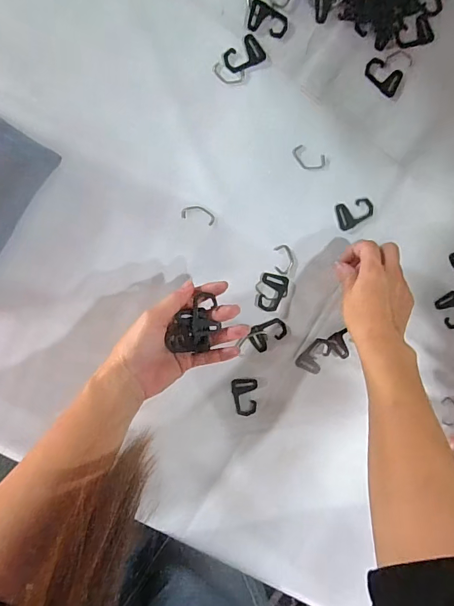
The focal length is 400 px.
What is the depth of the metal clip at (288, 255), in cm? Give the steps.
Opposite edges: (283, 244), (285, 274)
Real size ≈ 3.4 cm
Size in the image = √((285 − 283)² + (274 − 244)²) = 30 px
Depth = focal length × real size ÷ size in the image = 400 × 3.4 ÷ 30 = 45.3 cm
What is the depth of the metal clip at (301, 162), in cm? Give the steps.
Opposite edges: (291, 152), (325, 167)
Real size ≈ 4.1 cm
Size in the image = √((325 − 291)² + (167 − 152)²) = 37 px
Depth = focal length × real size ÷ size in the image = 400 × 4.1 ÷ 37 = 44.3 cm
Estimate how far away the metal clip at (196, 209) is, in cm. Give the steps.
Opposite edges: (181, 210), (215, 219)
Real size ≈ 3.8 cm
Size in the image = √((215 − 181)² + (219 − 210)²) = 35 px
Depth = focal length × real size ÷ size in the image = 400 × 3.8 ÷ 35 = 43.4 cm
